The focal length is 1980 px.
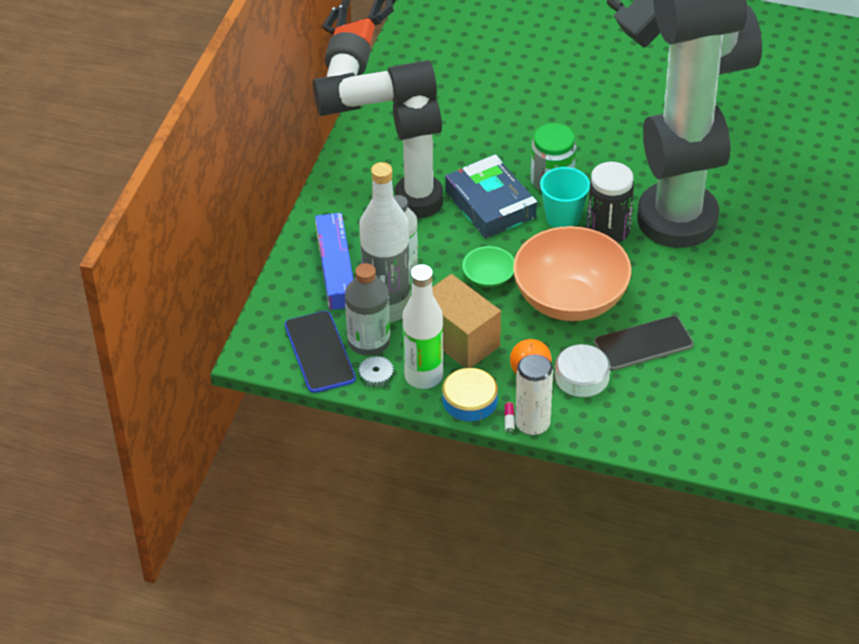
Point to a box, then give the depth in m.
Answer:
(490,197), 3.316 m

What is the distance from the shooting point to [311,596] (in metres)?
3.58

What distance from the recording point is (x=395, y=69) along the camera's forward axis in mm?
3181

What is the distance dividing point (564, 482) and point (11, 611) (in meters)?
1.05

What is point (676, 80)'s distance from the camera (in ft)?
10.07

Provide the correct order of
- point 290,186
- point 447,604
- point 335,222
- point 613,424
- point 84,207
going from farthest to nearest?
point 84,207
point 290,186
point 447,604
point 335,222
point 613,424

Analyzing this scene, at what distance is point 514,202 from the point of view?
330.6 centimetres

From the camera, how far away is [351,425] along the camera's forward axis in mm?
3848

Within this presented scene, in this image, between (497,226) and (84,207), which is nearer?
(497,226)

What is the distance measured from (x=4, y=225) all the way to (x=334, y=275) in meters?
1.28

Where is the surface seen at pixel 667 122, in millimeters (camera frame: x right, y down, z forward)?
(379, -318, 3143)

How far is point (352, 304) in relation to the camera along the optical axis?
3.06 meters

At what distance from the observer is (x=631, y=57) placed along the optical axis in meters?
3.62

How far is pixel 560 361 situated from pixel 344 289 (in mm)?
376

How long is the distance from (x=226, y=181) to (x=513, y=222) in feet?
1.81

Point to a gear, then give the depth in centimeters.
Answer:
(376,372), 309.0 centimeters

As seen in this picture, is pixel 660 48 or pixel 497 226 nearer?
pixel 497 226

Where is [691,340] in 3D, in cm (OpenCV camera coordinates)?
(41.5, 2.9, 313.5)

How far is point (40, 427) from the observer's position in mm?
3855
